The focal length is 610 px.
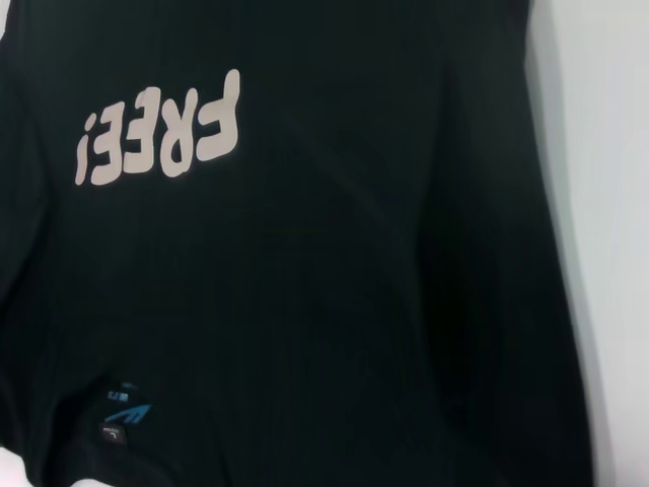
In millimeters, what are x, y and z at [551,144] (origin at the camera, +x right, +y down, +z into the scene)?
(78, -36, 218)

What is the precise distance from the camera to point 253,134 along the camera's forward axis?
0.321 metres

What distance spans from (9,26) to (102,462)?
0.420 meters

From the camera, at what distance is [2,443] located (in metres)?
0.457

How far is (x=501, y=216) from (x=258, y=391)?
0.142 metres

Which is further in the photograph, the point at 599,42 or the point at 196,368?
the point at 196,368

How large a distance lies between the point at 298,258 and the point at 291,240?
0.39 inches

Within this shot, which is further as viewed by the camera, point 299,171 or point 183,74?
point 183,74

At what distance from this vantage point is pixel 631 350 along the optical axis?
0.192 metres

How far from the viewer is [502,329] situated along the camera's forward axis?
0.712ft

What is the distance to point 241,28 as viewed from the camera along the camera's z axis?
341 mm

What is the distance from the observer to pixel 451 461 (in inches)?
8.71

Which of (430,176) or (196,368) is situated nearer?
(430,176)

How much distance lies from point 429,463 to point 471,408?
0.026m

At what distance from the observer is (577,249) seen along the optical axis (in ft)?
0.678

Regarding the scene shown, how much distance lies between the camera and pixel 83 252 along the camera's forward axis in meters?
0.424

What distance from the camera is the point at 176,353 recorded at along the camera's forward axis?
0.338 meters

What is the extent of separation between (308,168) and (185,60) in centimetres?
13.8

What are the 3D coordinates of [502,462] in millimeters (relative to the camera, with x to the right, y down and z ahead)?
(58, 73, 210)

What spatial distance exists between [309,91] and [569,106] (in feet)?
0.414

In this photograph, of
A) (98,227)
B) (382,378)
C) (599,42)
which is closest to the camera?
(599,42)

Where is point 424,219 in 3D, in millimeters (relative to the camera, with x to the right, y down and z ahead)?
(37, -10, 242)

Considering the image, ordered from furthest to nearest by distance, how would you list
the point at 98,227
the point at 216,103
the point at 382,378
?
the point at 98,227 → the point at 216,103 → the point at 382,378
